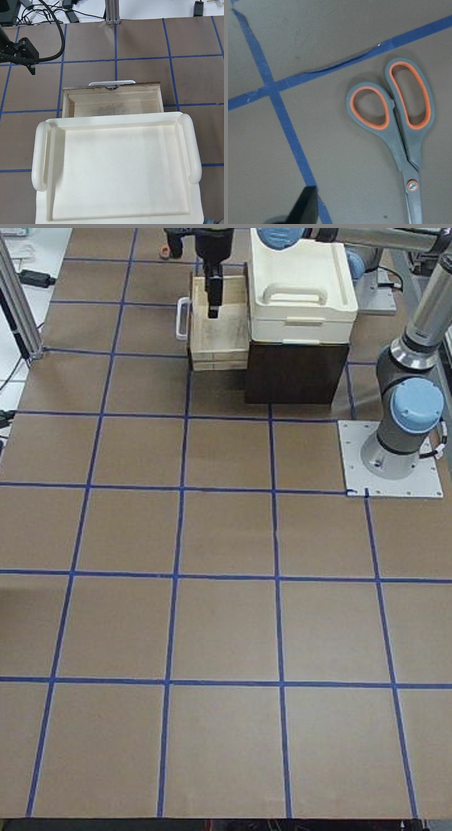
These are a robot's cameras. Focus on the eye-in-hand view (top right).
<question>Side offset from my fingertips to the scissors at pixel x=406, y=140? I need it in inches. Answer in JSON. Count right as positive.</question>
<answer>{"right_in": 0.9}</answer>
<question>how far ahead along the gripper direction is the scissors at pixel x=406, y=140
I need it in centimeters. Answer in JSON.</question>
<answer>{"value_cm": 5.3}</answer>
